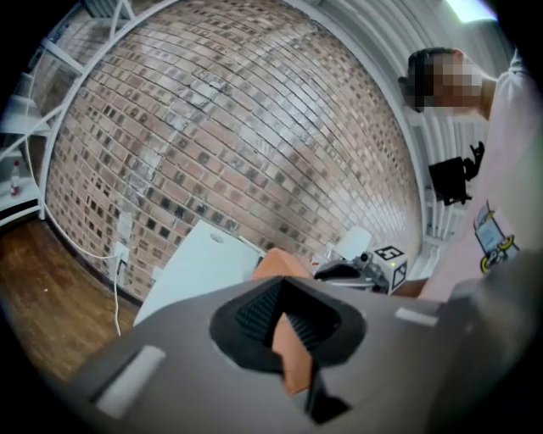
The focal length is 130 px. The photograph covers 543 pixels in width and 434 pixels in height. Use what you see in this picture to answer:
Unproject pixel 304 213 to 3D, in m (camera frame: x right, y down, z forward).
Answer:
(0.158, -0.013, 0.655)

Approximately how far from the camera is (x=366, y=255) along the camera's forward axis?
23.7 cm

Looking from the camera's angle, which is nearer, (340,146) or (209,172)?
(209,172)

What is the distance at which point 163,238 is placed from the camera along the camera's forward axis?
1.500ft

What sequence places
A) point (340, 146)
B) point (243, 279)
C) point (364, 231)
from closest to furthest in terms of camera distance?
point (243, 279)
point (364, 231)
point (340, 146)

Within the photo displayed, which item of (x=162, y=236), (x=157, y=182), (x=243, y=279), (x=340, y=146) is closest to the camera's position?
(x=243, y=279)

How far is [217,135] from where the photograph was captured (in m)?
0.438

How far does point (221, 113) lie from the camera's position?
0.417m

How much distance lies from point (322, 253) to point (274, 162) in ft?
1.476

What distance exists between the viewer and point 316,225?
69.9 cm

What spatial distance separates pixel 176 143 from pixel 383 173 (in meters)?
1.337

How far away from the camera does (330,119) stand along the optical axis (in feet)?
1.859

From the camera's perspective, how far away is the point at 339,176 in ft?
2.207

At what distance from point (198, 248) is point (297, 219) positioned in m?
0.472

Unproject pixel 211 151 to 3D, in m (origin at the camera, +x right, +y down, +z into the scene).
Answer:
(-0.247, -0.257, 0.449)

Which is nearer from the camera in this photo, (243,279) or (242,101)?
(243,279)

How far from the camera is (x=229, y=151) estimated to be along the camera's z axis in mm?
471

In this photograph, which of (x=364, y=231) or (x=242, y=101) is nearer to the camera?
(x=242, y=101)

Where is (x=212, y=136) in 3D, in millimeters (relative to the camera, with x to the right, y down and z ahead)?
(-244, -315, 434)

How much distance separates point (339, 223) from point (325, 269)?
615mm

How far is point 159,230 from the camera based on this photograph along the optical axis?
1.457ft

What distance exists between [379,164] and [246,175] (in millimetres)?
979

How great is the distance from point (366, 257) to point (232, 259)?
37.8 cm
